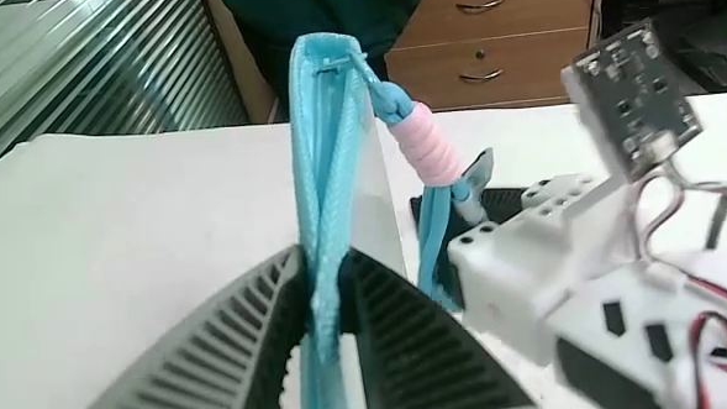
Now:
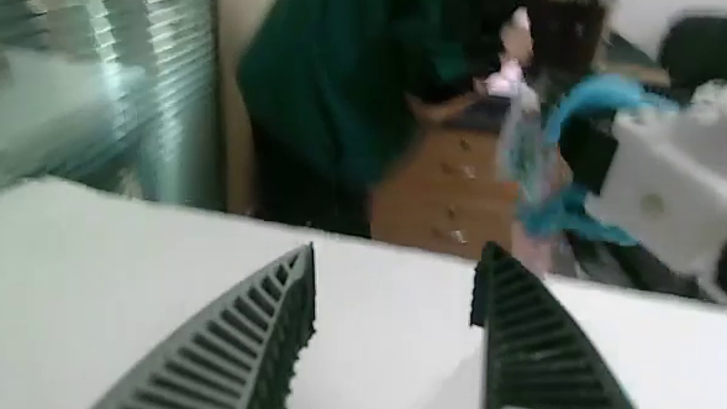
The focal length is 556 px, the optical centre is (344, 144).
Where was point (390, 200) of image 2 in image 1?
[414, 59]
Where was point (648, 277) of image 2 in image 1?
[702, 68]
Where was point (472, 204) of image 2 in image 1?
[502, 41]
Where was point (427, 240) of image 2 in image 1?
[462, 90]
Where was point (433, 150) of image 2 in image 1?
out of view
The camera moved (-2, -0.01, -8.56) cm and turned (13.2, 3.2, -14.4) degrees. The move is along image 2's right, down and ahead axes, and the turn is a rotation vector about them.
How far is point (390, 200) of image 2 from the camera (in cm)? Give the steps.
In image 1: (414, 59)
Lens distortion: small
With the camera's turn undone = (414, 59) rotated by (-13.2, -3.2, 14.4) degrees = (385, 203)
Parallax in x = 385 - 390 = -5 px, too small to triangulate
Estimated depth ~ 145.1 cm
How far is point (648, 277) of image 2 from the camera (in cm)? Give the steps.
In image 1: (702, 68)
Lens distortion: small
With the camera's turn undone = (702, 68) rotated by (-13.2, -3.2, 14.4) degrees = (656, 282)
Parallax in x = 656 - 648 = 8 px, too small to triangulate
Estimated depth ~ 193.7 cm
